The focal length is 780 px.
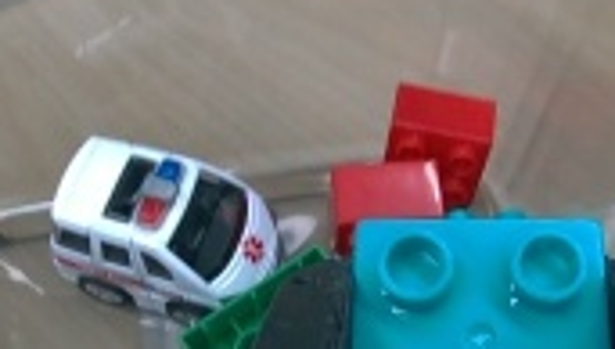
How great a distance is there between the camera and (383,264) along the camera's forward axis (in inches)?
3.78

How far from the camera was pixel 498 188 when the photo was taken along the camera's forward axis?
0.27m

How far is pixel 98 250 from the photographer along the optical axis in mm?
224

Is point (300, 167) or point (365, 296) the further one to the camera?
point (300, 167)

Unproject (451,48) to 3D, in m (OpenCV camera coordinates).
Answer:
(0.055, -0.047, 0.300)

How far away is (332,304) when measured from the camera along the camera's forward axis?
0.288 feet

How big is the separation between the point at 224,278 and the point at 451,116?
0.08 metres

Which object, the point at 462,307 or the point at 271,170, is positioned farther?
the point at 271,170

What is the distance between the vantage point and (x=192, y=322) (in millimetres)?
238

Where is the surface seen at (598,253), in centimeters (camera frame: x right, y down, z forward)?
(3.6, 1.0, 9.4)

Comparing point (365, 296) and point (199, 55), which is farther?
point (199, 55)

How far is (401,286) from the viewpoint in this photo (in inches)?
3.82

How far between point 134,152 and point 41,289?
59 mm

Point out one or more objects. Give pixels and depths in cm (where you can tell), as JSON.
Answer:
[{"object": "white toy car", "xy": [160, 224], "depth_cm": 21.7}, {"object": "teal brick", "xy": [476, 347], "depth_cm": 9.1}, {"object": "green brick", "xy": [249, 322]}]

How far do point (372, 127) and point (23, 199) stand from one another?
0.12 metres

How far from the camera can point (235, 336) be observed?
0.22 meters

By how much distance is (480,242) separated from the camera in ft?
0.32
